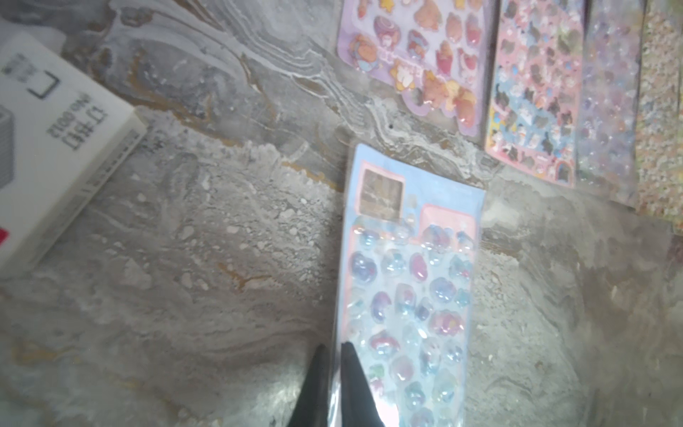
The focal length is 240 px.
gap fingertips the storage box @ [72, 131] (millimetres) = 109
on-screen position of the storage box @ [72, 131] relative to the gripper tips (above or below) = above
